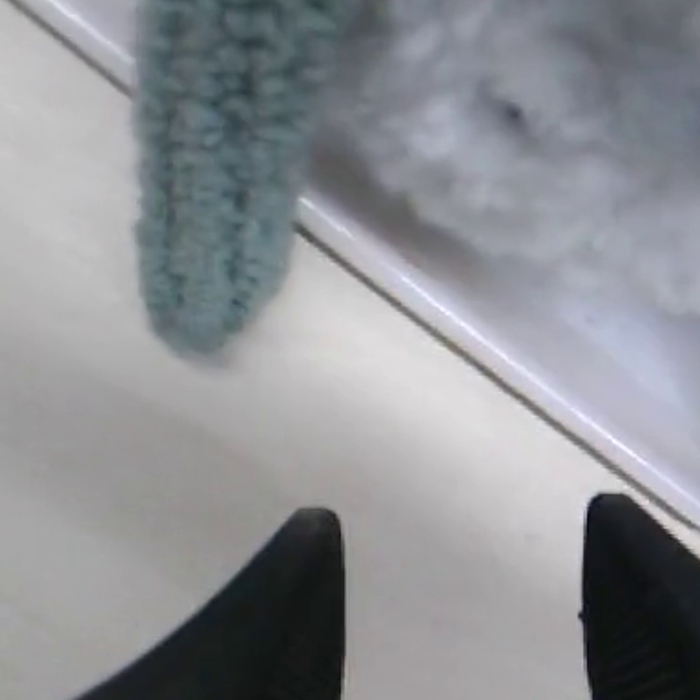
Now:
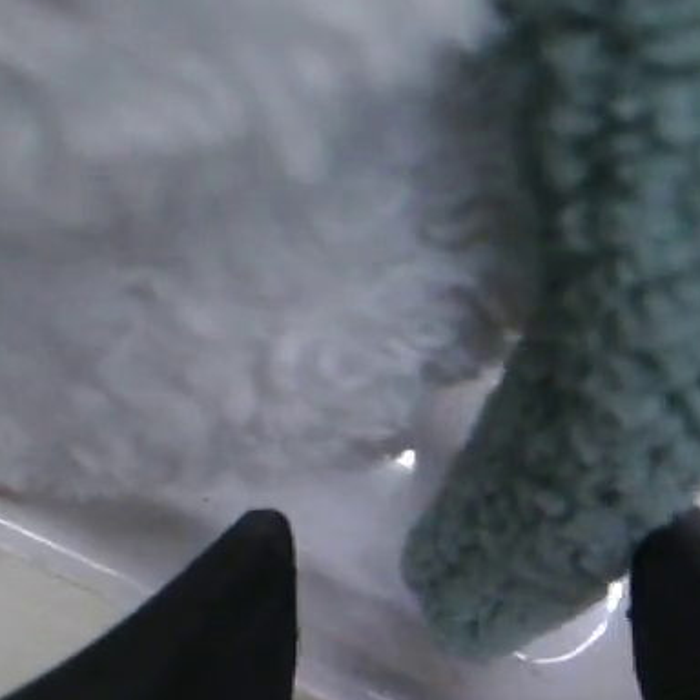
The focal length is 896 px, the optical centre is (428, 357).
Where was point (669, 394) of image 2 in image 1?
out of view
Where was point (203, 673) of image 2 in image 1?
on the gripper
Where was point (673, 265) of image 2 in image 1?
out of view
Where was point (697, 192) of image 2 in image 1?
out of view
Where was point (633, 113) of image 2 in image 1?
out of view
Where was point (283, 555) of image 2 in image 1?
on the gripper
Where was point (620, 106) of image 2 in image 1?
out of view
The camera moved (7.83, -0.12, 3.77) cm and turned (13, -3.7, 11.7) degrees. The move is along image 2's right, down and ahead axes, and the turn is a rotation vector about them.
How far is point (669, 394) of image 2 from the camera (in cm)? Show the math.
Same point in image 1: out of view, so can't triangulate
Depth ≈ 8.0 cm
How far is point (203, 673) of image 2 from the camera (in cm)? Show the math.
Same point in image 1: it moves with the camera, so can't triangulate
Depth ≈ 8.1 cm
